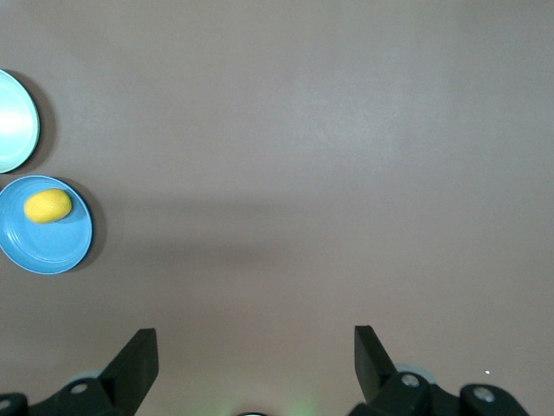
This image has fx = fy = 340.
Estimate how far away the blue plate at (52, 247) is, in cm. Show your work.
Actual span: about 19.8 cm
Opposite edges: (46, 176), (46, 274)
Span in pixels = 274 - 176 = 98 px
Distance from the camera = focal length * actual span / span in pixels = 340 * 19.8 / 98 = 68.7 cm
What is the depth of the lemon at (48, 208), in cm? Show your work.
Actual span: about 5.9 cm
Opposite edges: (42, 190), (52, 221)
Span in pixels = sqrt((52 - 42)^2 + (221 - 190)^2) = 33 px
Distance from the camera = focal length * actual span / span in pixels = 340 * 5.9 / 33 = 60.8 cm
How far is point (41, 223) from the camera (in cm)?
63.0
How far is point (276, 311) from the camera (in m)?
0.68
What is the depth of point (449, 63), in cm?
58.2
